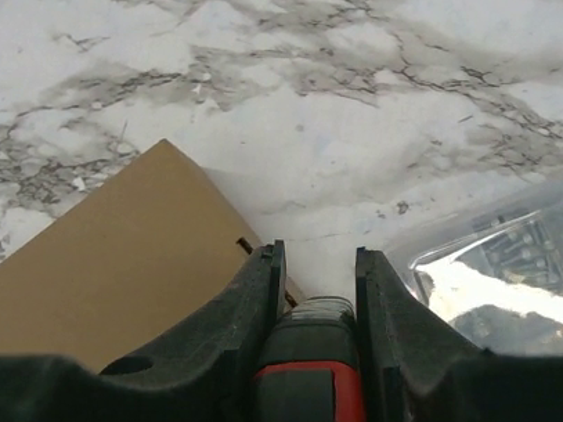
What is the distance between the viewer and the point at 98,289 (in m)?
0.250

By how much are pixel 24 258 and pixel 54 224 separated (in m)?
0.019

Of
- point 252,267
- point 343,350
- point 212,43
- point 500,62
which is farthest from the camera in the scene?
point 212,43

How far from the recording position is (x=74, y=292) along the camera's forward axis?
251mm

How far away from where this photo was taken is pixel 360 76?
1.043 ft

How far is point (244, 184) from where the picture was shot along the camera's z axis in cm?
31.5

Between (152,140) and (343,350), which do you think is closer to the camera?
(343,350)

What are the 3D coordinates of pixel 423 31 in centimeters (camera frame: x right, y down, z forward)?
(8.7, -10.9, 31.8)

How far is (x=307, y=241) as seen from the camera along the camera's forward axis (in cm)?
30.6

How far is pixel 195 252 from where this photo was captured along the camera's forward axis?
24.7 centimetres

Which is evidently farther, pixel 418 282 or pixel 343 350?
pixel 418 282

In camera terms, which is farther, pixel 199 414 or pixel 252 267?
pixel 252 267

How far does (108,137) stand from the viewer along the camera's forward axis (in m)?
0.328

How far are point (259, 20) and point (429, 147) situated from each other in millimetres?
129

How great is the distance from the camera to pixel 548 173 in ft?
0.971

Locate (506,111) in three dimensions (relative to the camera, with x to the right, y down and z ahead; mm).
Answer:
(133, -59, 305)

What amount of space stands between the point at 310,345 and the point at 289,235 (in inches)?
8.42

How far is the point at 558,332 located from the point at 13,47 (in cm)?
35.4

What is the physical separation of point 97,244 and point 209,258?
51mm

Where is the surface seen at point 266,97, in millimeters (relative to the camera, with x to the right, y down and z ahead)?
(-8, -67, 322)

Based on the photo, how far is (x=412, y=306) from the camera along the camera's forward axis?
98 mm

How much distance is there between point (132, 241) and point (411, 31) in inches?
7.93

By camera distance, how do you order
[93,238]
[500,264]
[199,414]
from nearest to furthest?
[199,414] < [93,238] < [500,264]
